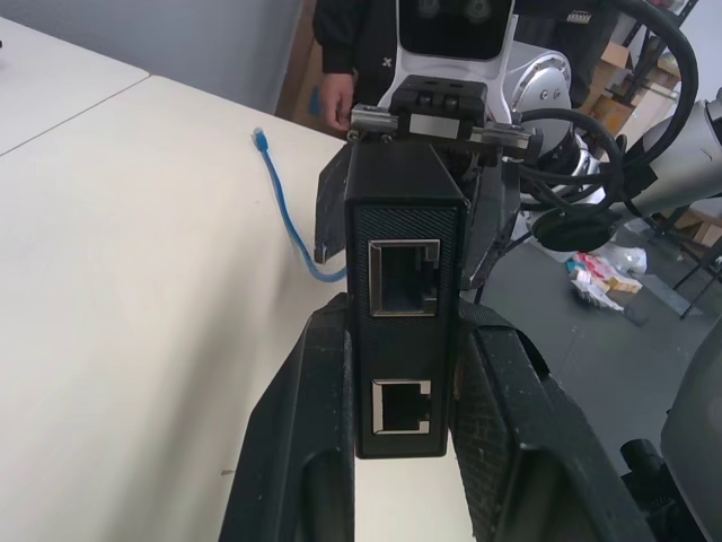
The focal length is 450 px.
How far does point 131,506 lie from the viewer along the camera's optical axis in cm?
18.2

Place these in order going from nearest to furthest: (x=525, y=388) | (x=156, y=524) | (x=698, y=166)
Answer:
(x=525, y=388) → (x=156, y=524) → (x=698, y=166)

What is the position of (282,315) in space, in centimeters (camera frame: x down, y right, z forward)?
(2.9, -5.3, 30.1)

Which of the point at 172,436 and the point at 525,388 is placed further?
the point at 172,436

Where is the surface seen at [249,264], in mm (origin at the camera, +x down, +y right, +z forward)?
(-6, -82, 330)

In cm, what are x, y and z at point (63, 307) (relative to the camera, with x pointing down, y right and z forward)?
(1.9, -16.3, 24.1)

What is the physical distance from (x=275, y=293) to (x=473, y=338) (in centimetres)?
25.4

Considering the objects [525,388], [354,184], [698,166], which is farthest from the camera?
[698,166]

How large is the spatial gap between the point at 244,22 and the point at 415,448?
941 millimetres

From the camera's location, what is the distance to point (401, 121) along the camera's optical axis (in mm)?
161

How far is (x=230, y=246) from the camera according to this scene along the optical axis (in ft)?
1.104

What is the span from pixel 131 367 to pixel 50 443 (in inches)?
1.95

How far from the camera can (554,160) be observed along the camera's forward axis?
0.275 m

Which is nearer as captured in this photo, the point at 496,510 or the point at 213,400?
the point at 496,510

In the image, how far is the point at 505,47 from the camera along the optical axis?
15.7 cm

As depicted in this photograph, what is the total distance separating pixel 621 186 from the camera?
26.0 cm

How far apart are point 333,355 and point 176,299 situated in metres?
0.233

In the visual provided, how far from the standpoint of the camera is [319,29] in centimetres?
81.4

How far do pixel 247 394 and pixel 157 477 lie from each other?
61 millimetres

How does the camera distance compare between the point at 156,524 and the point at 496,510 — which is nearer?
the point at 496,510

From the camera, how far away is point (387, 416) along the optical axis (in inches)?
3.53

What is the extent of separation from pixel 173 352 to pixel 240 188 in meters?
0.205

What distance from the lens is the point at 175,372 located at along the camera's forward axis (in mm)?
237
